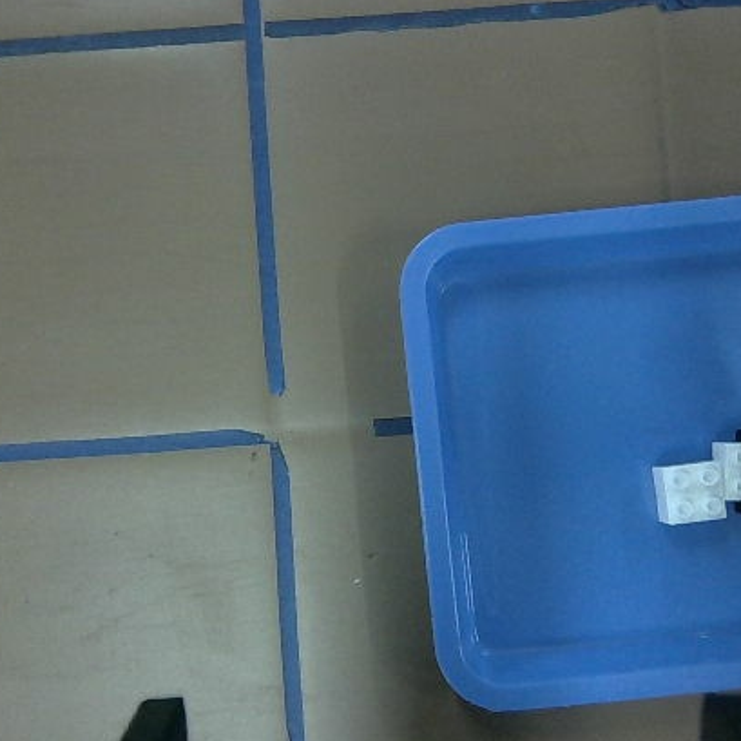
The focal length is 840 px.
Depth aside, aligning with the tray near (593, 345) needs a move of 110 mm to the right and 56 mm up.
The fingertips would come level with the tray after a forward move of 337 mm.
